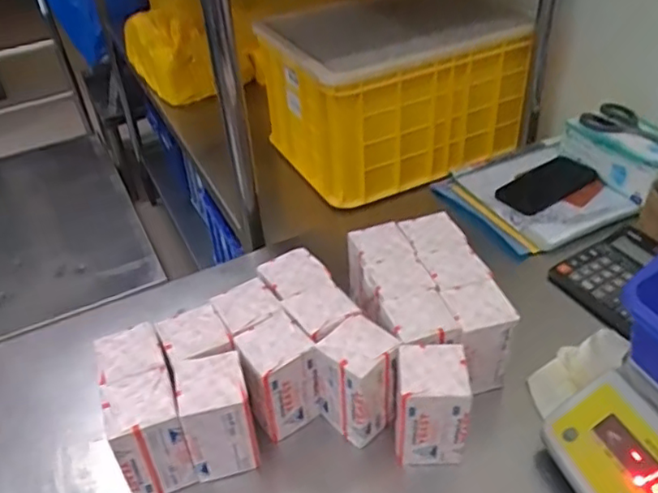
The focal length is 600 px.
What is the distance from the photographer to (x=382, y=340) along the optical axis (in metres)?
0.615

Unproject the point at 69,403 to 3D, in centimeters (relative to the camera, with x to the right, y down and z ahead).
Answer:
(-31.2, 18.8, 71.4)

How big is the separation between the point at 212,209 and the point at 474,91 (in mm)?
869

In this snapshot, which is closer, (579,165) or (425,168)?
(579,165)

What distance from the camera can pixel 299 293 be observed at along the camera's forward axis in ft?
2.236

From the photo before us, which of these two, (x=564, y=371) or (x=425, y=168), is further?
(x=425, y=168)

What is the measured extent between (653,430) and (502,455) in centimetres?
15.3

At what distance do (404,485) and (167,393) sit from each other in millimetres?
257

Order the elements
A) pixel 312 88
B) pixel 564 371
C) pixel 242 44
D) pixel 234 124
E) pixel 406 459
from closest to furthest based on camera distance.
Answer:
1. pixel 406 459
2. pixel 564 371
3. pixel 234 124
4. pixel 312 88
5. pixel 242 44

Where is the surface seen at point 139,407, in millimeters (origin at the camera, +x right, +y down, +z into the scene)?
(-183, 156, 575)

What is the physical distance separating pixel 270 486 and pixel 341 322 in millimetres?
189

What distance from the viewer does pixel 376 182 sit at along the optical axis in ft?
3.782

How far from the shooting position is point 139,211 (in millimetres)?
2822

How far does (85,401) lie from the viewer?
0.708 metres

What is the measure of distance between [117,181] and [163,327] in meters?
1.841

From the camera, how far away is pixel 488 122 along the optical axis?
47.77 inches

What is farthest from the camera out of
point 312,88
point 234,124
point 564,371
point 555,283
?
point 312,88

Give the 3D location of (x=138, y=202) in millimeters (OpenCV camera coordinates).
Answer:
(-886, -205, 2768)

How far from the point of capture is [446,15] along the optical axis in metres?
1.538

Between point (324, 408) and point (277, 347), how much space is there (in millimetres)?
108

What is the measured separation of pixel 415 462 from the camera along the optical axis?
0.638 m

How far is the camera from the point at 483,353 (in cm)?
65.7

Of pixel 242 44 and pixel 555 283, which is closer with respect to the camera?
pixel 555 283
